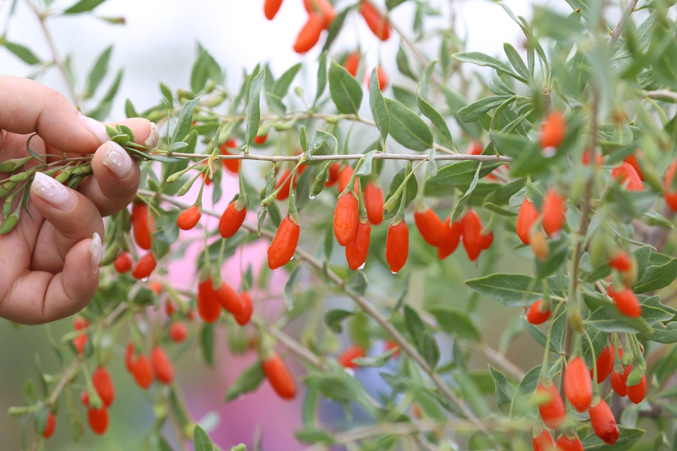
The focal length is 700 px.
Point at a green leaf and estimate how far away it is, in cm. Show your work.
Location: (507, 288)
Edge pixels: (464, 282), (542, 292)
Size in the image = √((542 - 464)² + (292 - 282)²) = 79 px
Physical size ≈ 2.8 cm
Distance = focal length × physical size / size in the image = 700 × 2.8 / 79 = 24.8 cm
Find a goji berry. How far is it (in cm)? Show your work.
Location: (577, 384)
Edge pixels: (574, 357), (582, 411)
Size in the image = √((582 - 574)² + (411 - 357)²) = 55 px
Physical size ≈ 1.6 cm
Distance = focal length × physical size / size in the image = 700 × 1.6 / 55 = 20.4 cm
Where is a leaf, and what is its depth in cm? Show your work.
Location: (254, 107)
Edge pixels: (248, 143), (261, 69)
Size in the image = √((261 - 248)² + (143 - 69)²) = 75 px
Physical size ≈ 2.7 cm
Distance = focal length × physical size / size in the image = 700 × 2.7 / 75 = 25.2 cm
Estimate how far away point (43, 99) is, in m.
0.269
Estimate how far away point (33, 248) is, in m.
0.303
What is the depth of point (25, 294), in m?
0.287
